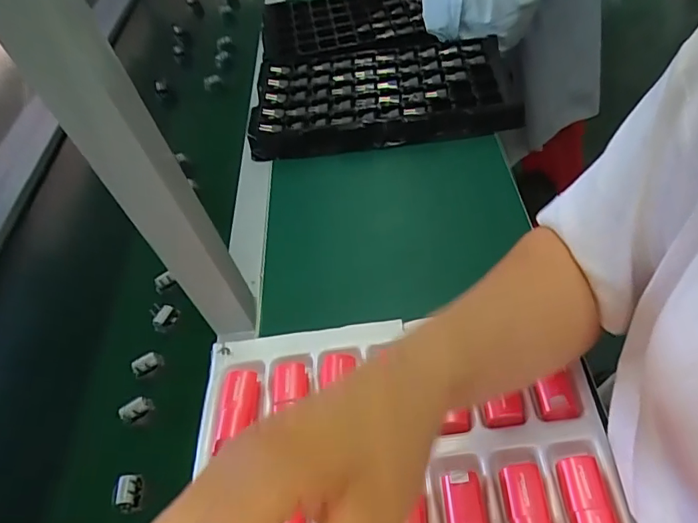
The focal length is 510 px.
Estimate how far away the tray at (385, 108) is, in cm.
74.0
